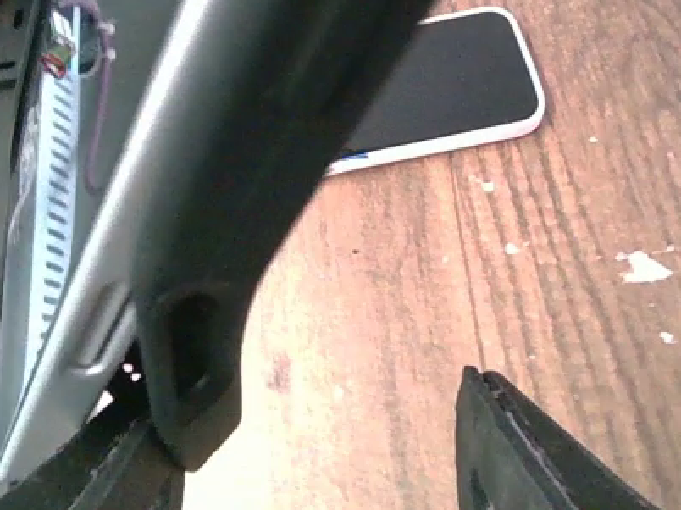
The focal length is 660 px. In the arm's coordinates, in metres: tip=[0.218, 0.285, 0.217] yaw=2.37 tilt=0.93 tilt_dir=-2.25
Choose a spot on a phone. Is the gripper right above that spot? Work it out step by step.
Phone: pixel (463, 88)
Spot straight below the gripper: (322, 411)
Error right in the picture ≈ 0.050 m
Error up in the picture ≈ 0.180 m
Picture right, in the arm's axes = (cos(yaw), sin(yaw)) = (cos(2.37), sin(2.37)) = (-0.717, 0.697)
Picture up, in the arm's axes = (-sin(yaw), cos(yaw)) = (-0.697, -0.717)
Move = error right × picture right + error up × picture up = 0.050 × (-0.717, 0.697) + 0.180 × (-0.697, -0.717) = (-0.161, -0.094) m
Goal = tip + move = (0.218, 0.285) + (-0.161, -0.094) = (0.057, 0.191) m
Distance to move = √((-0.161)² + (-0.094)²) = 0.186 m
Lined up (within 0.02 m)? 0.186 ≥ 0.02, so no
